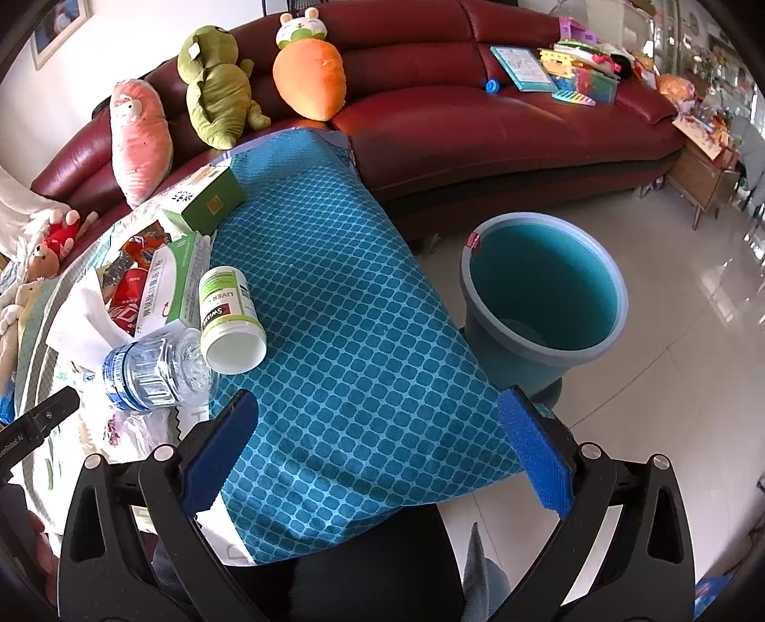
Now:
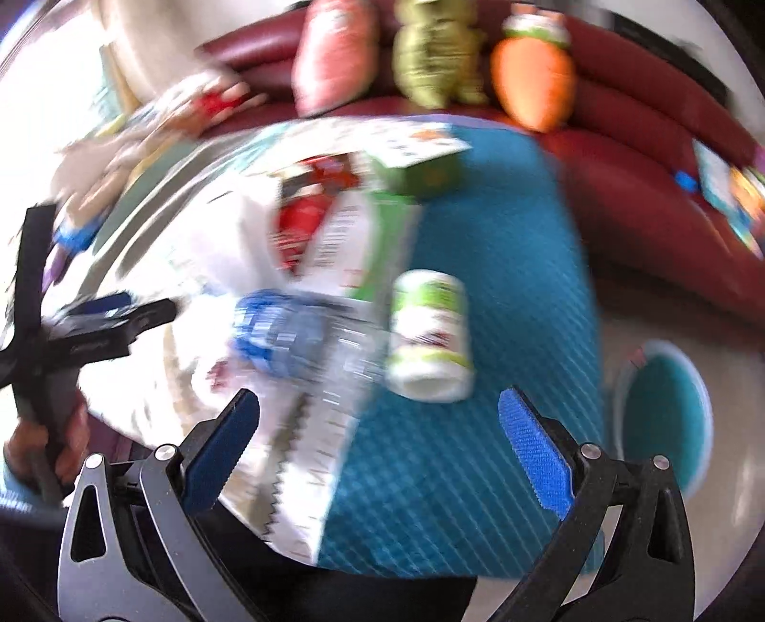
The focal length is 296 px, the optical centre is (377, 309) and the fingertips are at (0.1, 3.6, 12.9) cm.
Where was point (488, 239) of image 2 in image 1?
[271, 224]
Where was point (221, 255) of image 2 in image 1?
[81, 343]
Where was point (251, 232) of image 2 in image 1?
[96, 314]
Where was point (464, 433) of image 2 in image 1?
[294, 379]
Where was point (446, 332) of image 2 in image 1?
[224, 303]
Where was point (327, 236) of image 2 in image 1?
[147, 290]
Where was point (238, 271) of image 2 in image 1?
[96, 348]
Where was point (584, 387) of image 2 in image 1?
[400, 287]
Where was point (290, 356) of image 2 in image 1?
[144, 385]
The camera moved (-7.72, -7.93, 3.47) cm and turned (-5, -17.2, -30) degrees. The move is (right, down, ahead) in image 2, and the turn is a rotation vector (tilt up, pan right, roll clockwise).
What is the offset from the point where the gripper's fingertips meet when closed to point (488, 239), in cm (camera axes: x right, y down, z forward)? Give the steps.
In image 1: (271, 224)
Lens distortion: too large to triangulate
Estimated depth ≈ 30.5 cm
Right of the camera ≈ 12.3 cm
Down from the camera ≈ -7.8 cm
Offset = (right, down, depth) - fingertips = (12.3, -7.8, 30.5) - (0.1, 3.6, 12.9) = (12.2, -11.4, 17.6) cm
Is that point where the fingertips would close? no
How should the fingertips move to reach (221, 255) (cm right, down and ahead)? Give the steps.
In image 1: (81, 343)
Lens distortion: too large to triangulate
Estimated depth ≈ 21.8 cm
Right of the camera ≈ -13.0 cm
Down from the camera ≈ -4.5 cm
Offset = (right, down, depth) - fingertips = (-13.0, -4.5, 21.8) - (0.1, 3.6, 12.9) = (-13.1, -8.1, 8.9) cm
Is that point where the fingertips would close? no
